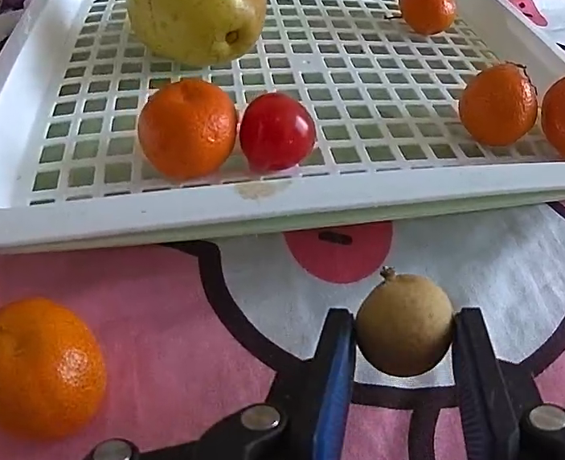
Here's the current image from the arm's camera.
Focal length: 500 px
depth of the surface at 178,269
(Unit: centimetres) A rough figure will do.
17 cm.
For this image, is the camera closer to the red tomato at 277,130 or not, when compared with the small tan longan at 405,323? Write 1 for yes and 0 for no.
0
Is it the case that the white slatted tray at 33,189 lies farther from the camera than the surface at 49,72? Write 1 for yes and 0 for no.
0
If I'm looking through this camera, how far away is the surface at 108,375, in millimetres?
The depth is 146 mm.
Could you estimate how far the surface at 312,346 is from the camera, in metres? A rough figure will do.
0.16 m from the camera.
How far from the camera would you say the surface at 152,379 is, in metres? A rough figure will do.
That's 0.15 m.
